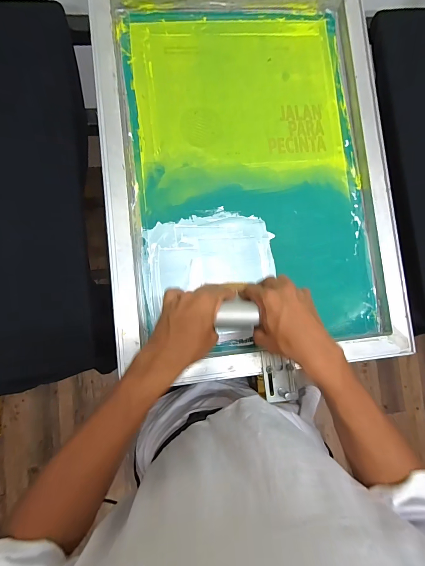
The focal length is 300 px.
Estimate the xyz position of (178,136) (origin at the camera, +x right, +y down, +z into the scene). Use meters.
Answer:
(-0.054, -0.245, 0.519)

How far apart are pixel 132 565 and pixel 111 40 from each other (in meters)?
0.666

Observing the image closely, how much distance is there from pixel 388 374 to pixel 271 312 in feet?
4.273

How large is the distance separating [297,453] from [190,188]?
1.358 feet

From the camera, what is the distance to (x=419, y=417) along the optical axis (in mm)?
1326

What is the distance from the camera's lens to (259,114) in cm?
53.6

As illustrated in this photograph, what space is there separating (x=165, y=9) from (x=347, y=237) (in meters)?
0.508

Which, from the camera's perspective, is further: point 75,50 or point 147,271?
point 75,50

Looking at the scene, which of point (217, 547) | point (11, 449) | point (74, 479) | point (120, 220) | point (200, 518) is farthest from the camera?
point (11, 449)

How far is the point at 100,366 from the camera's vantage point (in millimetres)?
475

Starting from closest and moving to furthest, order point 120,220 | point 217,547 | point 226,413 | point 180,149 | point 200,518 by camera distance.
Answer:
point 217,547, point 200,518, point 226,413, point 120,220, point 180,149

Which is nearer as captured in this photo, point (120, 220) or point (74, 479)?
point (74, 479)

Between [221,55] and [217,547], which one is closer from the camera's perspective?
[217,547]

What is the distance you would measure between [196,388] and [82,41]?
2.164ft

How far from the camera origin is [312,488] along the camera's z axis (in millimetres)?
238

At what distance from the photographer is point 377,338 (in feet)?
1.561

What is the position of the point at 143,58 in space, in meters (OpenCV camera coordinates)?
(-0.116, -0.382, 0.538)

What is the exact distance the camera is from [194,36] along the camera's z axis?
21.54 inches

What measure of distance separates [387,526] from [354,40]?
2.317 ft

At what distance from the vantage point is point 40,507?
268 mm

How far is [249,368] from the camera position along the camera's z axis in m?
0.452

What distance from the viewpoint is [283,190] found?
52.0cm

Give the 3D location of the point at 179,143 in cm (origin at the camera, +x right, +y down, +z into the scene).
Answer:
(-5.4, -23.3, 51.8)
